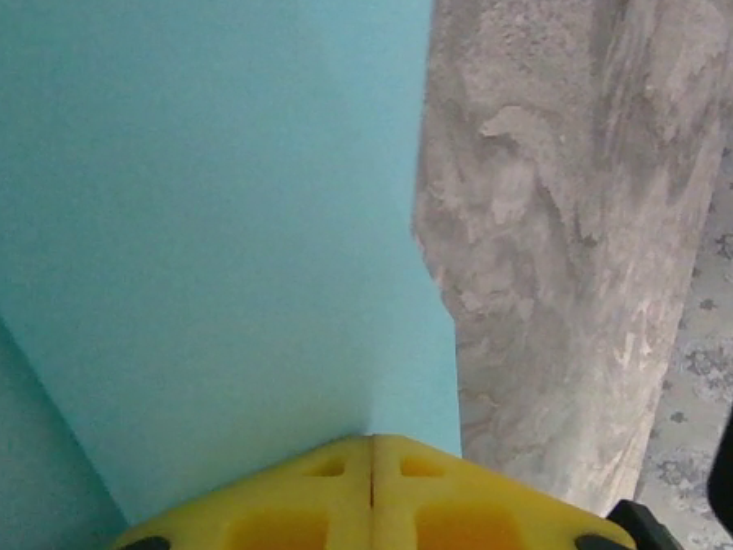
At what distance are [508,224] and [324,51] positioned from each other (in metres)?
0.090

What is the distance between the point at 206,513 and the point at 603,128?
171 millimetres

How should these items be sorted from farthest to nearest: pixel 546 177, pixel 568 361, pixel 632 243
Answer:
pixel 632 243 > pixel 568 361 > pixel 546 177

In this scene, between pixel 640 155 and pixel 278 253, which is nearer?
pixel 278 253

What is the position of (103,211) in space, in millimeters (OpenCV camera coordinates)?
(-22, -5, 54)

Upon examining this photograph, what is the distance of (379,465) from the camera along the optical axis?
8.1cm

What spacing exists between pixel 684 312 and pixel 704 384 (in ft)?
0.233

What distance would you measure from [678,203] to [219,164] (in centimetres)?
36.6

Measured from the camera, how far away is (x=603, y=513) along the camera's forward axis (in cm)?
43.0

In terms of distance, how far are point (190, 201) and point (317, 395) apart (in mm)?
33

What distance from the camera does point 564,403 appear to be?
0.248m

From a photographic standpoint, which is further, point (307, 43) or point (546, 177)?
point (546, 177)

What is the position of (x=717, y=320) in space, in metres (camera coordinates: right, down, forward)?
(0.333, 0.043, 0.612)

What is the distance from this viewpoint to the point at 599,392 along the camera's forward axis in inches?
12.14

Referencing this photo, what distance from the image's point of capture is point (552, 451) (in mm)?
252

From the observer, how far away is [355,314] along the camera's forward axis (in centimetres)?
8.4

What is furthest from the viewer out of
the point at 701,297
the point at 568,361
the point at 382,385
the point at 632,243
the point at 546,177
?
the point at 701,297

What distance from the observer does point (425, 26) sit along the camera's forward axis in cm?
9.7

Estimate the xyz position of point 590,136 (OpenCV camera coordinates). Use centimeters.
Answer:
(6.6, -4.1, 18.6)

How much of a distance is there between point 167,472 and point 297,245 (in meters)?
0.028

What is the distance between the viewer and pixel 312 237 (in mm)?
74

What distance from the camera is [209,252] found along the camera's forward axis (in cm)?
6.3

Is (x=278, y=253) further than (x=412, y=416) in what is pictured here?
No
